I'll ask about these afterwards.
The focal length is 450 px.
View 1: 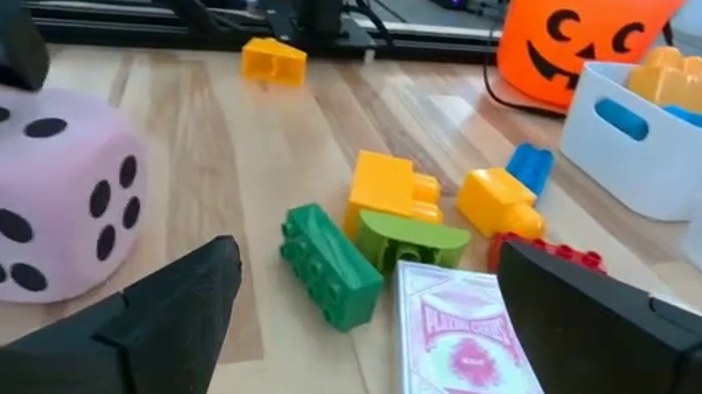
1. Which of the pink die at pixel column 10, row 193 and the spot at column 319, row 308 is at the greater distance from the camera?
the spot at column 319, row 308
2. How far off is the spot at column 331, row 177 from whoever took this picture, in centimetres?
33.8 cm
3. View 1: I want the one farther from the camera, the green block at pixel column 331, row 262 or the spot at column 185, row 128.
the spot at column 185, row 128
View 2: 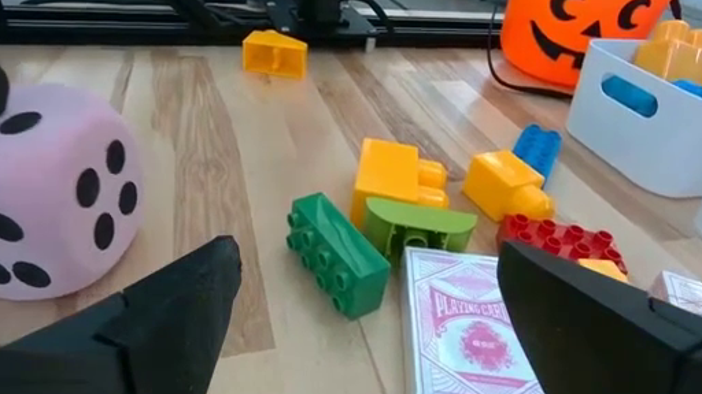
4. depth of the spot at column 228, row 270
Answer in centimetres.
9.8 cm
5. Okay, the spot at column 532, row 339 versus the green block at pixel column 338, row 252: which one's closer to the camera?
the spot at column 532, row 339
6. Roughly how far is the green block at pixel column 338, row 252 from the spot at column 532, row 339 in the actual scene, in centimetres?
13.0 cm
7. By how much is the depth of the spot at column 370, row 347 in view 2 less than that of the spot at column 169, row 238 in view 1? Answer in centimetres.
4.1 cm
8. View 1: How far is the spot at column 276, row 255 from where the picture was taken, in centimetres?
26.0 cm
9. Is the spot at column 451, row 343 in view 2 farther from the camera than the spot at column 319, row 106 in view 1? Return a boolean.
false
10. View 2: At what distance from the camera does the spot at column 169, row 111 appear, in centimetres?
36.9 cm
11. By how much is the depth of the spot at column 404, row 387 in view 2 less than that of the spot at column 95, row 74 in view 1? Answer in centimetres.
20.7 cm
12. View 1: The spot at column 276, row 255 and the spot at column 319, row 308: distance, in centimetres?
4.4 cm
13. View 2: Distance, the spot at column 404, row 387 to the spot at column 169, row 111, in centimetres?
29.1 cm
